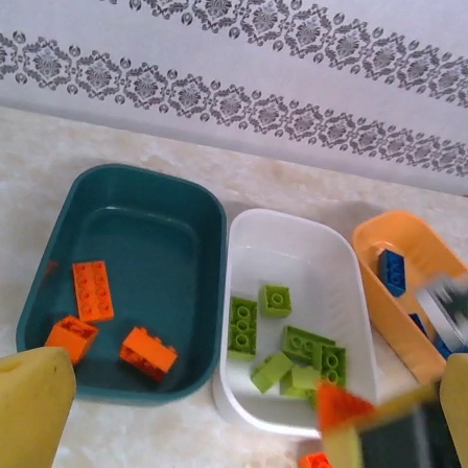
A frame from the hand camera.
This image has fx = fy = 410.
In which horizontal direction in the image must the teal tray @ (156, 227) be moved to line up with the gripper?
=> Right.
Which horizontal side of the robot's hand does the white tray @ (277, 249) occupy in the photo?
=> Right.
In image coordinates, is the end effector's position right of the square green brick @ (275, 296)? Answer yes or no.
=> No.
